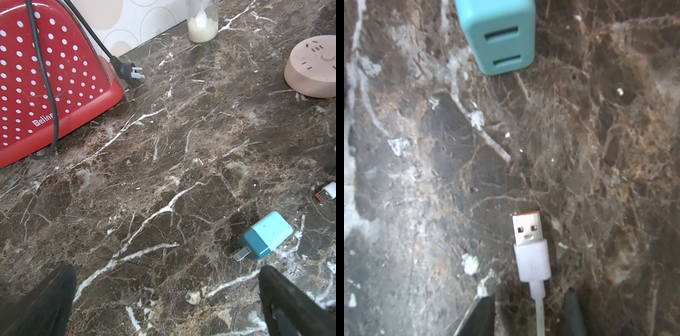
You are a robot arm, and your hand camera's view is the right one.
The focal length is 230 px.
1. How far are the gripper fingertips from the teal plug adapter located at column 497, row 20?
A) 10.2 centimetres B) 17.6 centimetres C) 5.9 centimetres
A
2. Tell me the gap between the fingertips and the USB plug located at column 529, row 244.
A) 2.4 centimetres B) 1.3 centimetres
A
